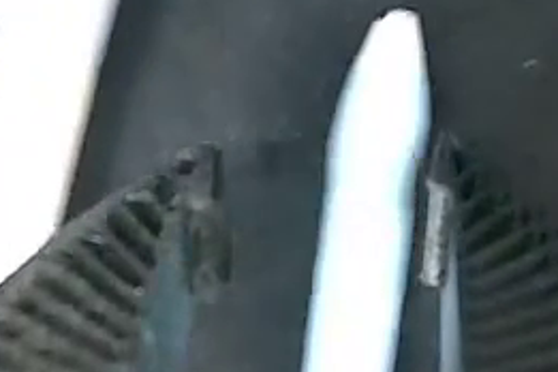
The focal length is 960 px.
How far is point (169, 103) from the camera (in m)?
0.13
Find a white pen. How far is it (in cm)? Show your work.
Pixel: (381, 125)
Endpoints: (314, 285), (403, 297)
Size in the image = √((403 − 314)² + (297 − 285)²) = 90 px
Real size ≈ 1.3 cm
Depth = focal length × real size ÷ size in the image = 960 × 1.3 ÷ 90 = 13.9 cm
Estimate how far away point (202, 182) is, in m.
0.12
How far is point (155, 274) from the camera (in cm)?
10.5
